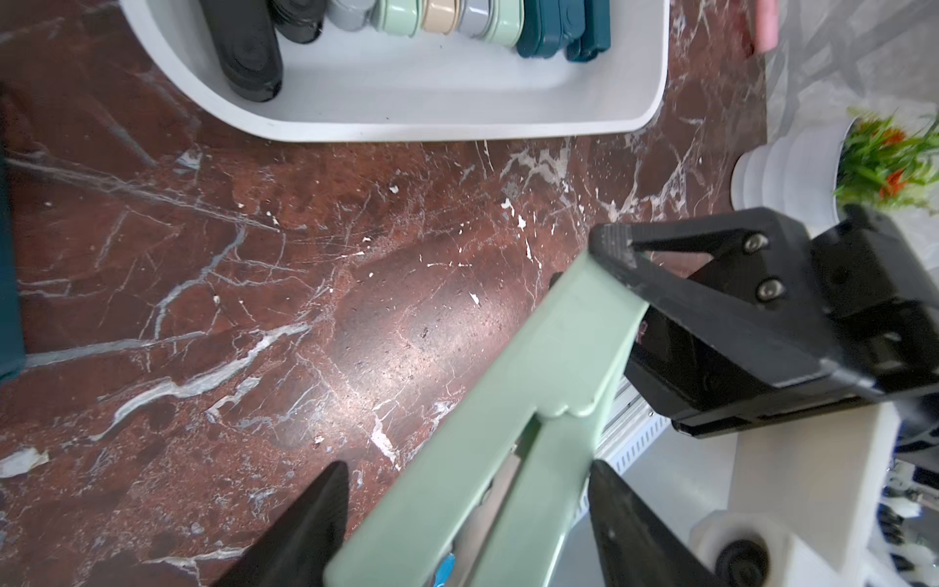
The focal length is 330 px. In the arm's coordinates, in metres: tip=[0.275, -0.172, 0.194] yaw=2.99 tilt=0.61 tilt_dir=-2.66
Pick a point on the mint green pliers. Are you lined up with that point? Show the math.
Mint green pliers: at (559, 355)
Spot straight below the gripper: (467, 477)
Offset right in the image ≈ 0.030 m
Offset up in the image ≈ 0.031 m
Image right, in the arm's axes = (cos(yaw), sin(yaw)) = (cos(2.99), sin(2.99)) = (-0.989, 0.151)
Image up, in the arm's axes = (-sin(yaw), cos(yaw)) = (-0.151, -0.989)
Move = offset right * image right + offset up * image up = 0.030 * (-0.989, 0.151) + 0.031 * (-0.151, -0.989) = (-0.034, -0.026) m
New position = tip + move = (0.275, -0.172) + (-0.034, -0.026) = (0.241, -0.198) m
Length of the move = sqrt((-0.034)^2 + (-0.026)^2) = 0.043 m
Lined up (within 0.02 m)? 0.043 >= 0.02, so no
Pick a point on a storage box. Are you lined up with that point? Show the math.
Storage box: at (407, 129)
Spot straight below the gripper: (467, 477)
Offset right in the image ≈ 0.021 m, ignoring height (the point only appears left of the landing spot because of the viewpoint)
Offset up in the image ≈ 0.123 m
Image right, in the arm's axes = (cos(yaw), sin(yaw)) = (cos(2.99), sin(2.99)) = (-0.989, 0.151)
Image up, in the arm's axes = (-sin(yaw), cos(yaw)) = (-0.151, -0.989)
Move = offset right * image right + offset up * image up = 0.021 * (-0.989, 0.151) + 0.123 * (-0.151, -0.989) = (-0.039, -0.118) m
New position = tip + move = (0.275, -0.172) + (-0.039, -0.118) = (0.236, -0.290) m
Length of the move = sqrt((-0.039)^2 + (-0.118)^2) = 0.124 m
Lined up (within 0.02 m)? 0.124 >= 0.02, so no
